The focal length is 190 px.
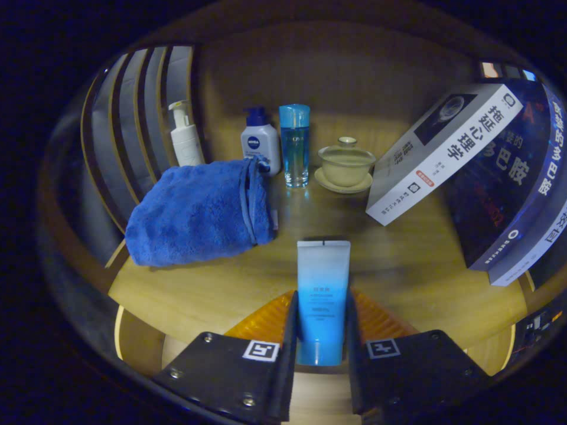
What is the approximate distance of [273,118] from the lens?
0.964 ft

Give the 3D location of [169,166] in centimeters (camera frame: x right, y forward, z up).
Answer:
(-19.8, 27.8, 8.9)

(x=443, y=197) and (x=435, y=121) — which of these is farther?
(x=443, y=197)

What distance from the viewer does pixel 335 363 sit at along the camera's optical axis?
8.3 cm

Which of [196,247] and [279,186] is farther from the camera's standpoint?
[279,186]

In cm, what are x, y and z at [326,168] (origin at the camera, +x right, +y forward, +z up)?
(5.5, 24.5, 6.7)

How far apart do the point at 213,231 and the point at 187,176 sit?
0.379 ft

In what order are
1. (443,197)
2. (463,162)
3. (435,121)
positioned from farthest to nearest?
(443,197)
(435,121)
(463,162)

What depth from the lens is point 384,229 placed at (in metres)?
0.201

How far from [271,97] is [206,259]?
291 millimetres

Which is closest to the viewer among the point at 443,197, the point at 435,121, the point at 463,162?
the point at 463,162

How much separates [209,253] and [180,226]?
4.0 centimetres

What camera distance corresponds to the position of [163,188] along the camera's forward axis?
20.3cm

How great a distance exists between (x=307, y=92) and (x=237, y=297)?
1.084ft

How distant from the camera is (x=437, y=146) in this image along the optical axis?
0.123m

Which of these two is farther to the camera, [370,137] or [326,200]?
[370,137]

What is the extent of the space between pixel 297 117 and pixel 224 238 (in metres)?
0.176

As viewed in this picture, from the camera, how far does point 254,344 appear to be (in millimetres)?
63

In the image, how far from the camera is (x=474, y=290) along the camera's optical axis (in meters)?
0.107

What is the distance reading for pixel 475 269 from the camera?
124 mm

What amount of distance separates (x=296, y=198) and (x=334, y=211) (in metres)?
0.058

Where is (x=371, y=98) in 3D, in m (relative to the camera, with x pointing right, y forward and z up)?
(0.127, 0.236, 0.214)

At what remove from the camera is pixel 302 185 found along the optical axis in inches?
11.40
